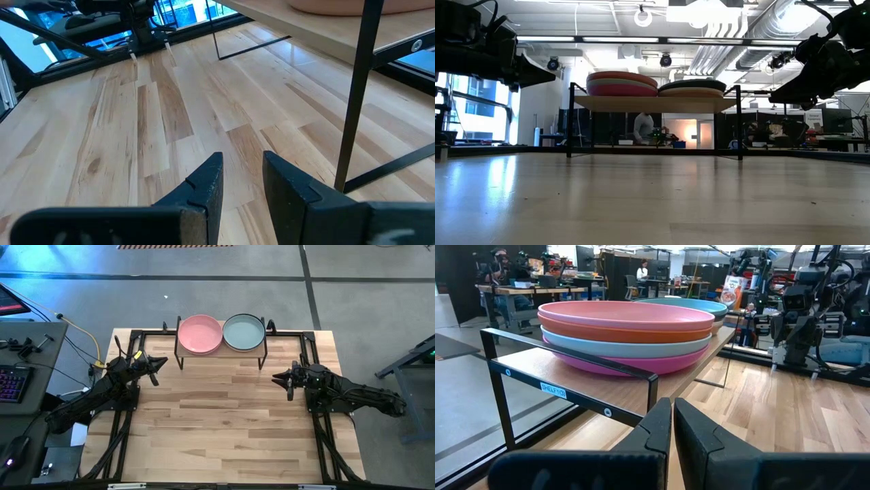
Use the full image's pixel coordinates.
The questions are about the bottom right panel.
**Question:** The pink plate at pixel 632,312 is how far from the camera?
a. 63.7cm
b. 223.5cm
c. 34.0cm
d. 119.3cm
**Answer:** c

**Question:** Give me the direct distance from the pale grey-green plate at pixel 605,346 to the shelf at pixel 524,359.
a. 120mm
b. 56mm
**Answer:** a

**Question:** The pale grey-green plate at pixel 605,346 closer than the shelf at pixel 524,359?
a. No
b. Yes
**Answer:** b

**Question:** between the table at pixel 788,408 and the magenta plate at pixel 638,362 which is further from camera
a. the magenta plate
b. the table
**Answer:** b

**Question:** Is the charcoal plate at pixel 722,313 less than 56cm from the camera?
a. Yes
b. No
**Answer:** a

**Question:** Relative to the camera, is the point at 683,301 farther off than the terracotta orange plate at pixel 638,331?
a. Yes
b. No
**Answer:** a

